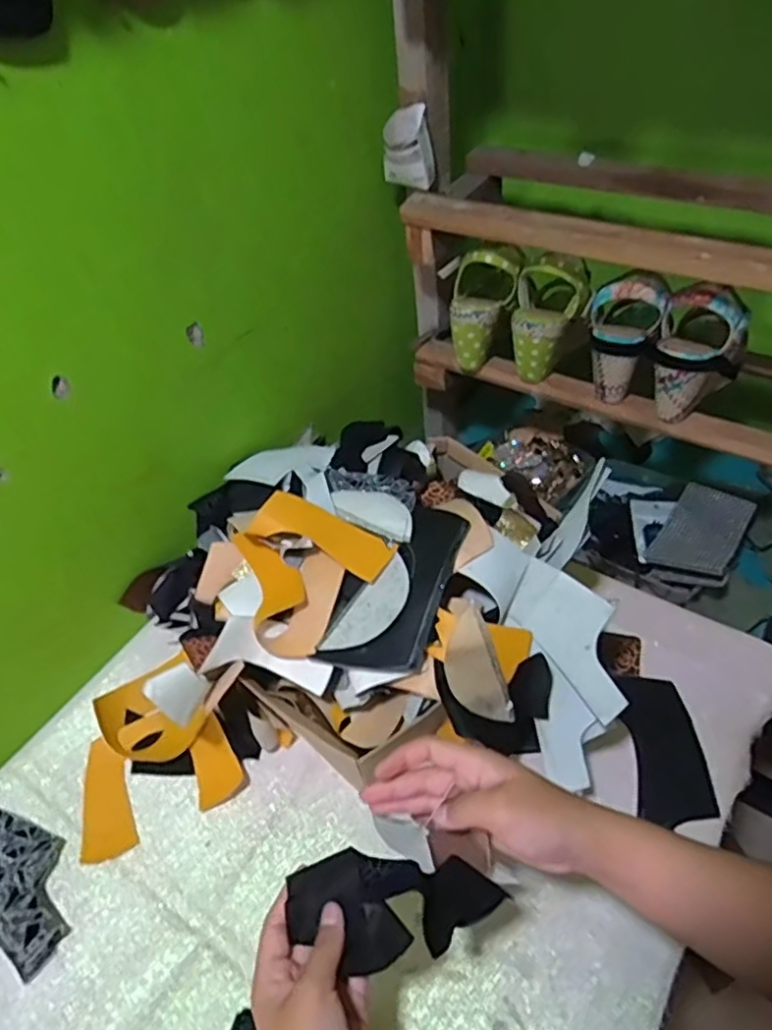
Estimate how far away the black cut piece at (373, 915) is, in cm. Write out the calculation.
Edge pixels: (289, 943), (502, 888)
Physical span ≈ 14.0 cm
Apparent span = √((502 - 289)² + (943 - 888)²) = 220 px
Focal length ≈ 640 px
Distance from the camera = focal length × physical span / apparent span = 640 × 14.0 / 220 = 40.7 cm
